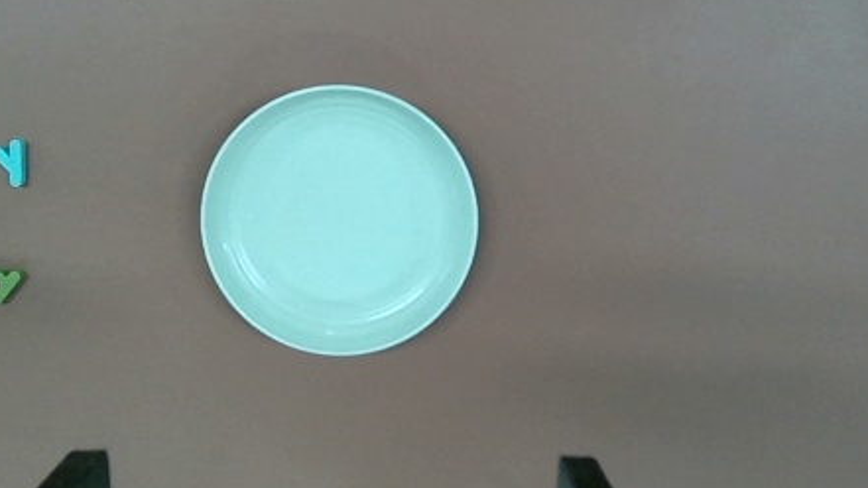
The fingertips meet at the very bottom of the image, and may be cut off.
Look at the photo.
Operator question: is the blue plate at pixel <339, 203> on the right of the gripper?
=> No
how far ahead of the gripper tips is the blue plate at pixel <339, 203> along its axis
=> 15.9 in
